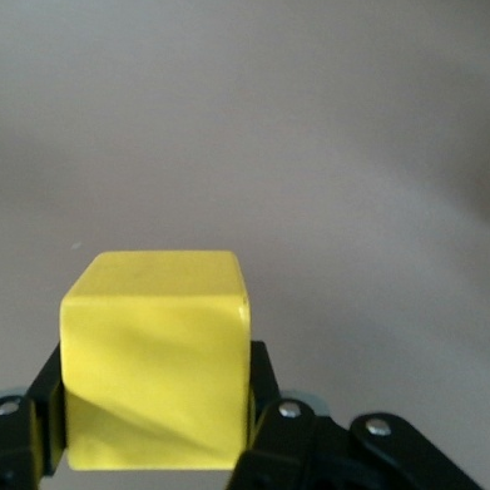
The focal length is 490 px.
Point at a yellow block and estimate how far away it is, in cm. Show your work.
Position in the image: (153, 321)
Edge pixels: (62, 360), (248, 360)
Size in the image = 248 - 62 = 186 px
Actual size ≈ 5.1 cm
Depth = focal length × actual size / size in the image = 490 × 5.1 / 186 = 13.4 cm
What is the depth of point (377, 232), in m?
0.389
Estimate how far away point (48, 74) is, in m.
0.383
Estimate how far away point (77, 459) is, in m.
0.133
